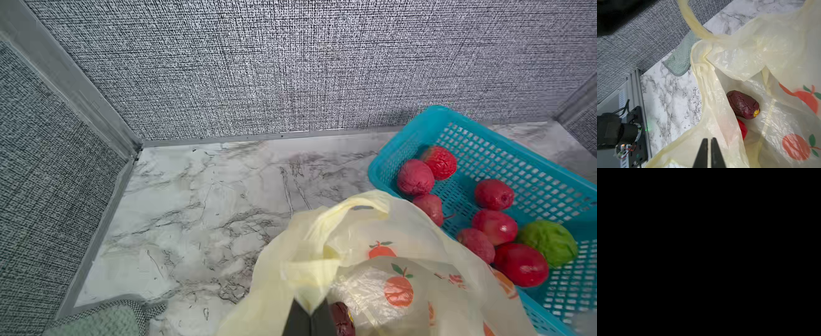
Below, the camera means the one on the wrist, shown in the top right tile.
Could you estimate how far the dark maroon fruit at (742, 106) is from the camera?
[a] 233 mm
[b] 476 mm
[c] 1989 mm
[d] 972 mm
=> a
The dark maroon fruit at (742, 106) - right of the hand or not?
[a] Yes
[b] No
=> a
